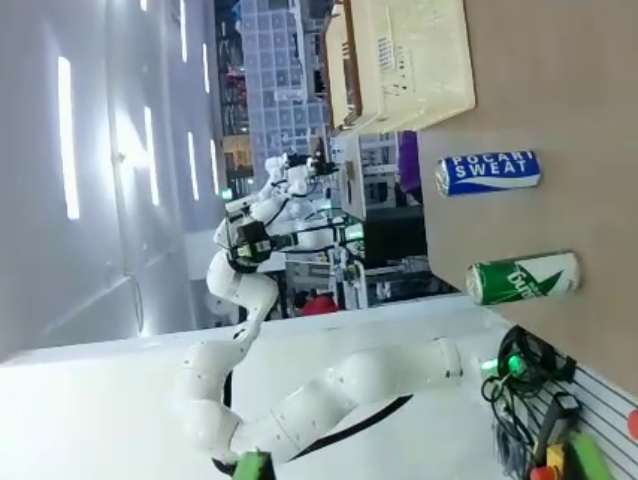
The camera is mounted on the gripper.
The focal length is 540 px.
Prompt: What's the z-distance of the point at (76,108) from the camera in feet?
Response: 11.1

Prompt: How far away does the point at (162,219) sit from the point where this was shot in feet?
Response: 16.2

Prompt: Depth of the point at (189,53) from the viewer in feet?
Response: 20.3

Prompt: Estimate the camera's range to the point at (298,476). Use feet.
Response: 7.0

Prompt: Between the point at (41,145) and the point at (96,223), what's closest to the camera?
Response: point at (41,145)

Prompt: What is the depth value of the point at (62,404) in feet?
Response: 6.5

Prompt: How far would I have to move to get from the point at (96,223) to the point at (298,476) in a straight line in feet?
Response: 7.5

